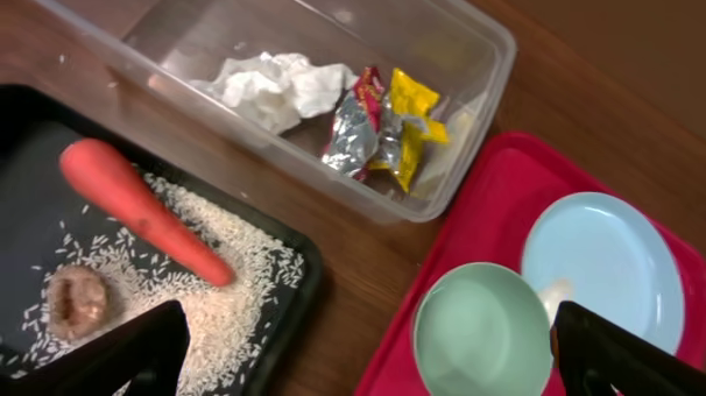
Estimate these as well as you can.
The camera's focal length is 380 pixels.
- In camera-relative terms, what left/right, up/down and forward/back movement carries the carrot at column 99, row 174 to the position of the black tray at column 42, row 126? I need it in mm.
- left: 69 millimetres, up: 39 millimetres and forward: 31 millimetres
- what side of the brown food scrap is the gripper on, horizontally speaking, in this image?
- right
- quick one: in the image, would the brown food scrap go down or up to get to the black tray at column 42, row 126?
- up
